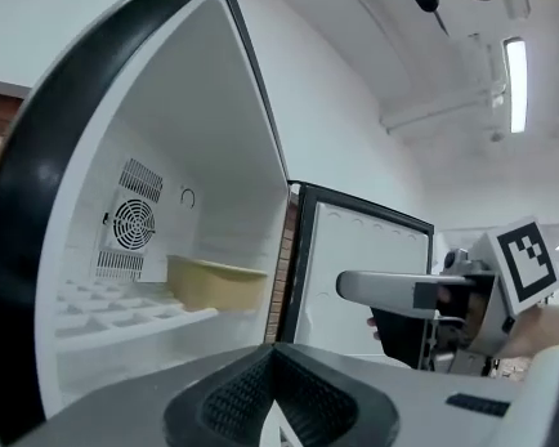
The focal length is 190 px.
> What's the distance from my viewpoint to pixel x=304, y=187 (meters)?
I'd estimate 0.427 m.
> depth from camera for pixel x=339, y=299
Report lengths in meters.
0.399 m.
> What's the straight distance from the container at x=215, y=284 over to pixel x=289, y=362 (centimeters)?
Just about 12.1 cm.
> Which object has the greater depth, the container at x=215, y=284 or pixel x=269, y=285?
Pixel x=269, y=285, by depth.
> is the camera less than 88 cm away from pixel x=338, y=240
Yep.
